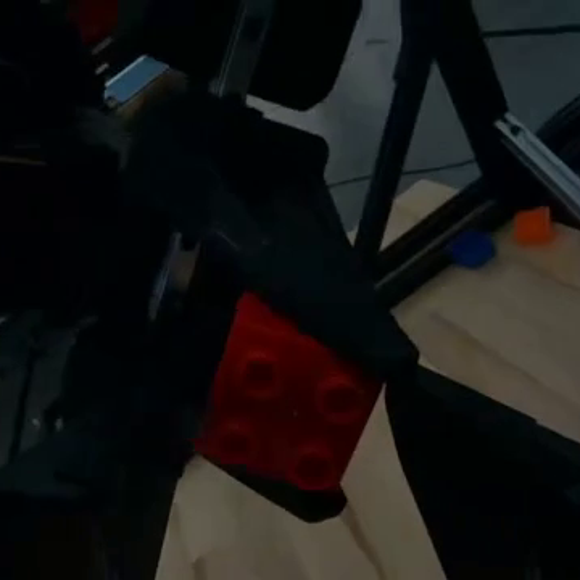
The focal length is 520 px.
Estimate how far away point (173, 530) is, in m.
0.506
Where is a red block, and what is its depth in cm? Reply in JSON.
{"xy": [295, 397], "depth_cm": 10.4}
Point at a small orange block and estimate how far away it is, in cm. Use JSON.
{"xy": [534, 227], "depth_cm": 51.6}
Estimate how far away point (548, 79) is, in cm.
229.7
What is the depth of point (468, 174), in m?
0.657
